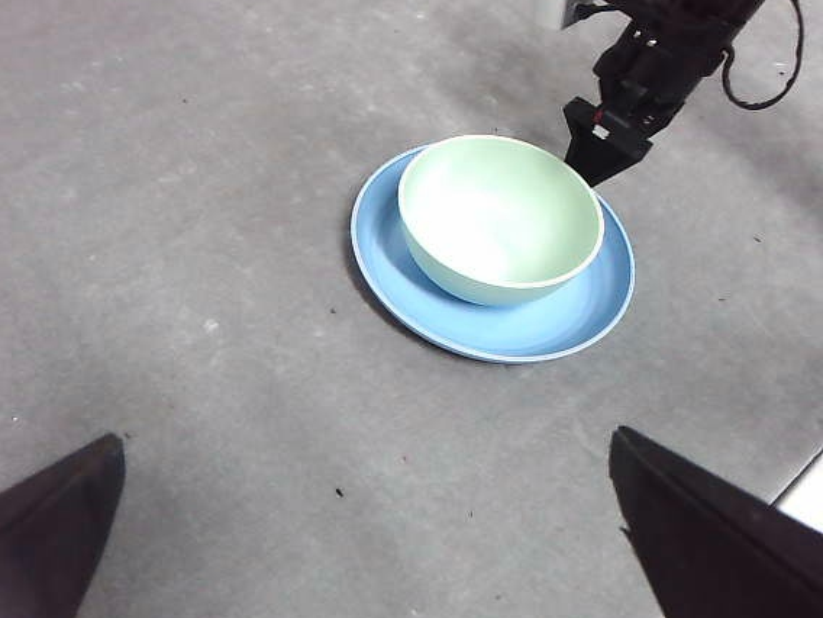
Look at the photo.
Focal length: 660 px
left or right from the jaws to the blue plate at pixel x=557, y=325:
right
gripper lateral delta to the green bowl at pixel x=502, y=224 (centimetres; count right as positive):
9.9
the blue plate forward offset from the jaw tips along the gripper's axis (centimetres):
30.0
